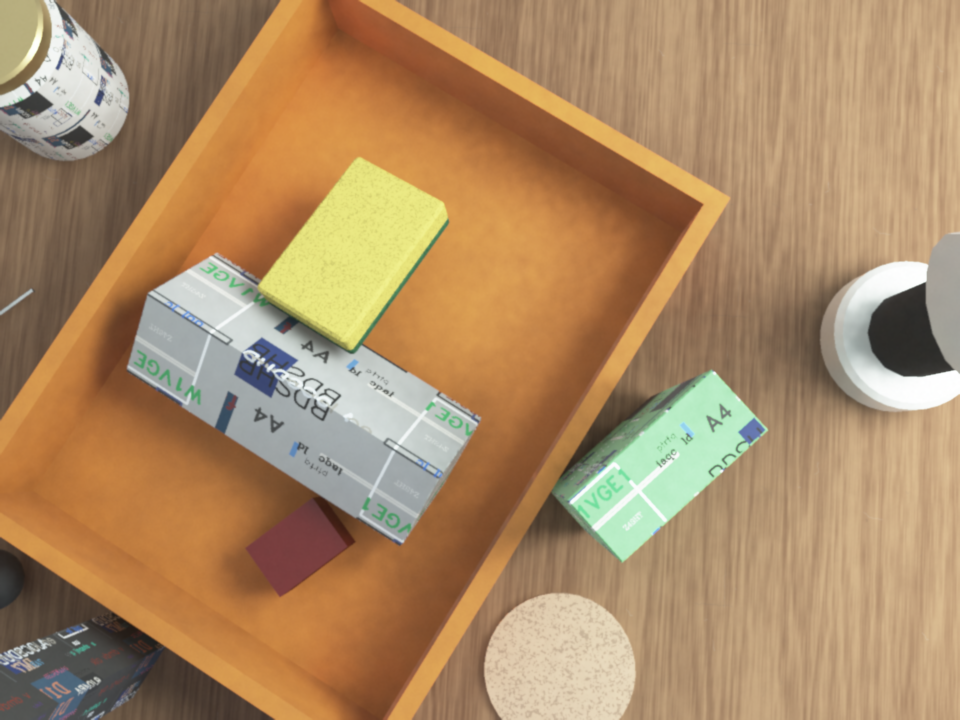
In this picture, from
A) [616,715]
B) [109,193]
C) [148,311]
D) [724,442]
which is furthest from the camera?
[109,193]

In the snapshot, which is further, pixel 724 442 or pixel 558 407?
pixel 558 407

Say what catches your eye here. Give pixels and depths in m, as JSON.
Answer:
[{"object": "coaster", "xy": [559, 661], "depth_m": 0.616}]

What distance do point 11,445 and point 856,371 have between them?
1.708 ft

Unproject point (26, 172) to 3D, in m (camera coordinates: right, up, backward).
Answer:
(-0.315, 0.130, -0.664)

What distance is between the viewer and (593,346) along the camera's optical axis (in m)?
0.638

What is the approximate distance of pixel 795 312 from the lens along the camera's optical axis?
640 mm

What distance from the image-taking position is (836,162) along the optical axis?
0.650m

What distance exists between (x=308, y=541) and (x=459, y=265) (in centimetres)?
20.6

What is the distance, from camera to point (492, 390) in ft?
2.089

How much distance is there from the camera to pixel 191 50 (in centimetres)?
67.0

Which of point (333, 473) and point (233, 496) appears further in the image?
point (233, 496)

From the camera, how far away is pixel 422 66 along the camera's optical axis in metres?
0.638

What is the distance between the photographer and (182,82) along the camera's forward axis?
668 millimetres

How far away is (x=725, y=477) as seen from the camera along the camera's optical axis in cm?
63.0

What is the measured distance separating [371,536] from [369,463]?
9.5cm

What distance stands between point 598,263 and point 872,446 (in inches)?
8.54

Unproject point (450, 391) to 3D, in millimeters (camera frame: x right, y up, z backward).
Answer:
(-20, -21, -637)
